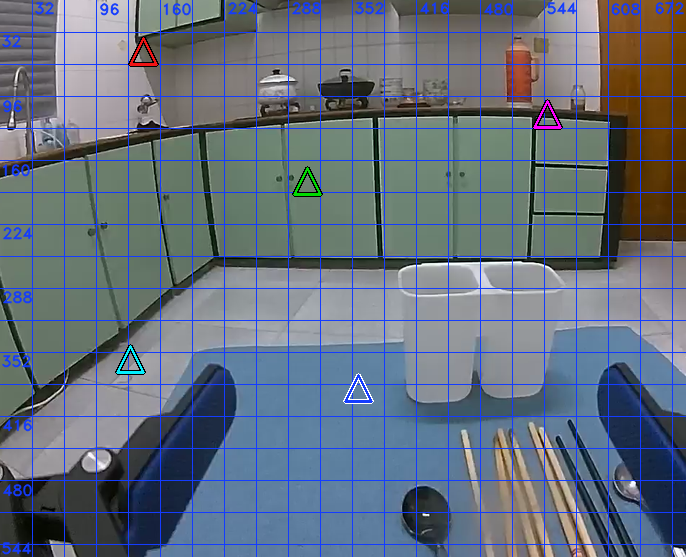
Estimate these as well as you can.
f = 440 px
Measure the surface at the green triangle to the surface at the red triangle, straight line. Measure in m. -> 1.44 m.
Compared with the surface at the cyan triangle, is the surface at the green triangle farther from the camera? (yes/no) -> Yes.
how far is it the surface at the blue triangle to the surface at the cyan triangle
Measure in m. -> 1.37 m.
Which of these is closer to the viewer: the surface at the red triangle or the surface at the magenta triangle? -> The surface at the magenta triangle.
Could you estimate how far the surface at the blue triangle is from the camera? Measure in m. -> 0.46 m.
